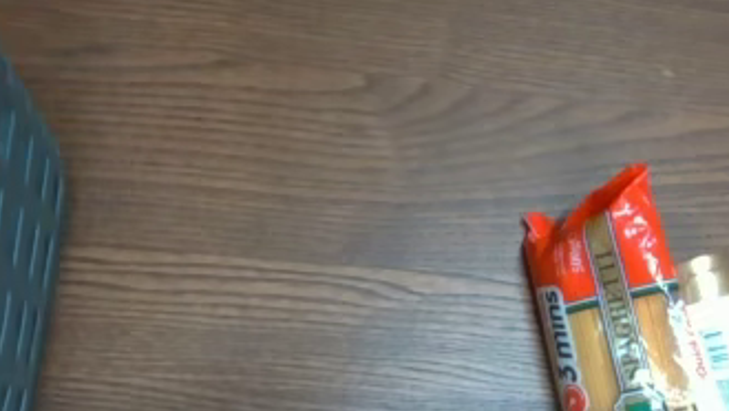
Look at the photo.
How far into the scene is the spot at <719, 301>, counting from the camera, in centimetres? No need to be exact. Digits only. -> 37
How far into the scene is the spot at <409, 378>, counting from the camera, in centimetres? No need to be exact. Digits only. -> 40
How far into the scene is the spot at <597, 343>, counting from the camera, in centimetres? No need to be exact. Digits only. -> 36
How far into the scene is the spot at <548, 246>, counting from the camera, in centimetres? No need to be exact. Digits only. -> 40
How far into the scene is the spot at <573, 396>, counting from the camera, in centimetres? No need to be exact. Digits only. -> 37
